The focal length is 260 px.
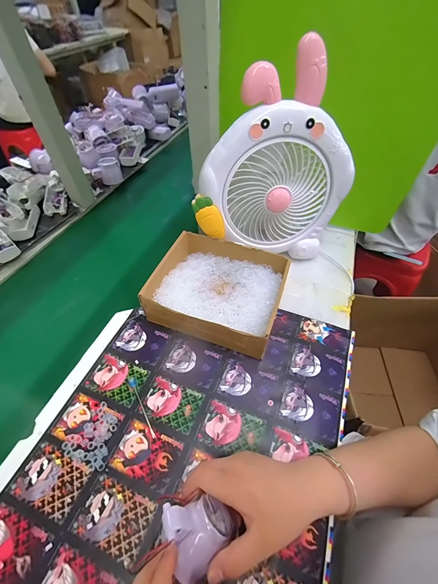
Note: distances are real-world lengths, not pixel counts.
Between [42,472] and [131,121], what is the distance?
3.083 ft

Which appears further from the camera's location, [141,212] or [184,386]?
[141,212]

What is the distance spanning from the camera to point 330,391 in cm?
38.3

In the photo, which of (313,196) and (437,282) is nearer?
(313,196)

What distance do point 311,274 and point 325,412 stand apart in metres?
0.260

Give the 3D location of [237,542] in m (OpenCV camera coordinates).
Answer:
(0.017, 0.230, 0.239)

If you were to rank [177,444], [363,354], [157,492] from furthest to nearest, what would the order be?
[363,354] > [177,444] > [157,492]

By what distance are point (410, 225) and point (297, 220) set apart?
1.784 ft

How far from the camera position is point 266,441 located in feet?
1.113

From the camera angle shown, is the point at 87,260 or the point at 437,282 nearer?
the point at 87,260

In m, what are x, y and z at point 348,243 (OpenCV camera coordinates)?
(0.287, -0.107, 0.575)

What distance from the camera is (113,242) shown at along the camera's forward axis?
28.74 inches

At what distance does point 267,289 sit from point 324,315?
0.379ft

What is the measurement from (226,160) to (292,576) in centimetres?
52.4

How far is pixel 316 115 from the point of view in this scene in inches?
14.81

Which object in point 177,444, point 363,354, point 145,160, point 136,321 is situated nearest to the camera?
point 177,444

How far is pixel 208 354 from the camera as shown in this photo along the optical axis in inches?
16.50

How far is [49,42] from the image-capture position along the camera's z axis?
189.2cm

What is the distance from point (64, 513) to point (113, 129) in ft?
2.980

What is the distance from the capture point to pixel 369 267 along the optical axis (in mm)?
1007

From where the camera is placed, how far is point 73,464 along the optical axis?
1.066ft

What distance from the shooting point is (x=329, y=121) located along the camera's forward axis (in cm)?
38.4

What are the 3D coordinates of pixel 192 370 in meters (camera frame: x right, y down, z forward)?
(-0.041, 0.122, 0.402)
